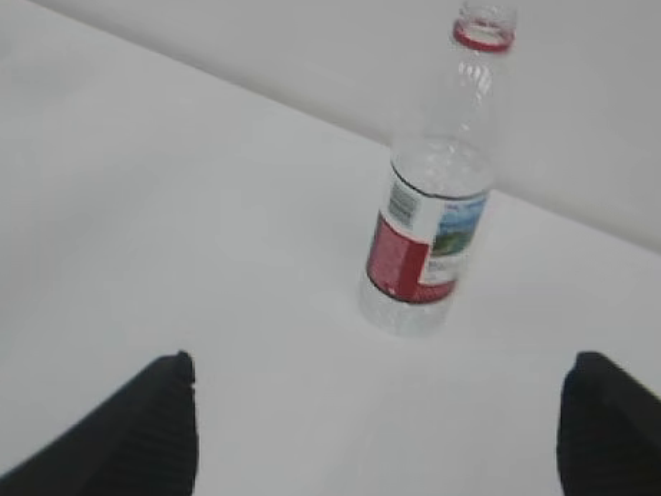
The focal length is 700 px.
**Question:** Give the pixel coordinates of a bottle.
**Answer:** x=435, y=194

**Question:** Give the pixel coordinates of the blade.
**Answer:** can't see any blade

